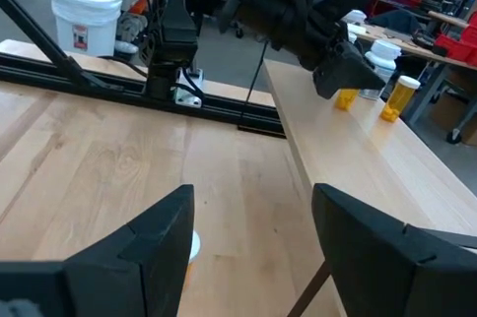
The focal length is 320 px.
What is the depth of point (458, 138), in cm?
311.9
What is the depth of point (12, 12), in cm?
49.9
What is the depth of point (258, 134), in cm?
62.6
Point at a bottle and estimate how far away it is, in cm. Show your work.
Location: (408, 85)
Edges: (384, 120), (412, 78)
Span in the image = √((412 − 384)² + (120 − 78)²) = 50 px
Physical span ≈ 6.5 cm
Distance from the camera = focal length × physical span / span in the image = 320 × 6.5 / 50 = 41.6 cm
